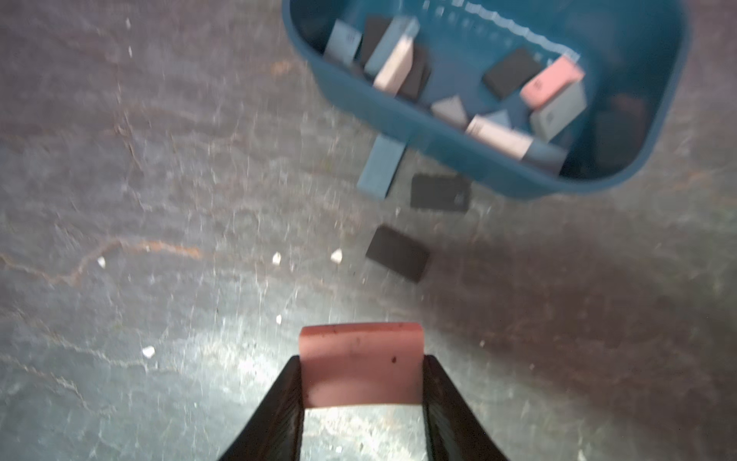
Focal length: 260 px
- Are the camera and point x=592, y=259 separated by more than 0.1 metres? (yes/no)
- Yes
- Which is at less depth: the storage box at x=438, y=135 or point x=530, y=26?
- The storage box at x=438, y=135
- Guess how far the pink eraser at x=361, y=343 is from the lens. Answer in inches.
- 3.5 inches
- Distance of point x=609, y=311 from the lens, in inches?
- 7.7 inches
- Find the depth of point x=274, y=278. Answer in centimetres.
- 20.5 centimetres
